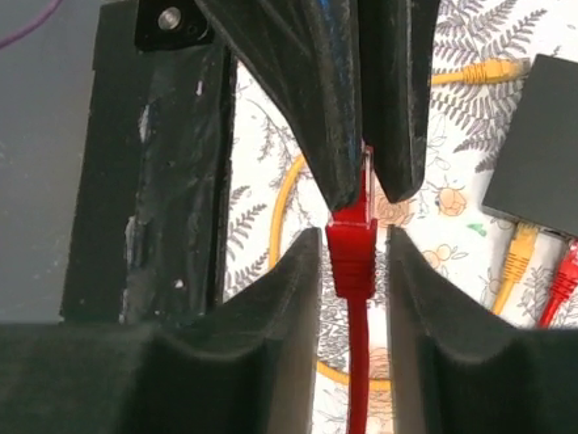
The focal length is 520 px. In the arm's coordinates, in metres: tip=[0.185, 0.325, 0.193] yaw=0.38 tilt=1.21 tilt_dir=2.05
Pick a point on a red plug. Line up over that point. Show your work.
Red plug: pixel (573, 266)
Going straight down, the gripper lands at: (354, 239)
Offset right in the picture ≈ 0.080 m
Offset up in the picture ≈ 0.012 m (measured parallel to the ground, though from here the point appears below the landing spot)
Picture right, in the arm's axes = (cos(yaw), sin(yaw)) = (cos(0.38), sin(0.38)) = (0.929, 0.371)
Picture up, in the arm's axes = (-sin(yaw), cos(yaw)) = (-0.371, 0.929)
Move = offset right * picture right + offset up * picture up = 0.080 * (0.929, 0.371) + 0.012 * (-0.371, 0.929) = (0.070, 0.041) m
New position = tip + move = (0.185, 0.325) + (0.070, 0.041) = (0.255, 0.366) m
Distance to move = sqrt(0.070^2 + 0.041^2) = 0.081 m
Lined up already (within 0.02 m)? 0.081 >= 0.02, so no
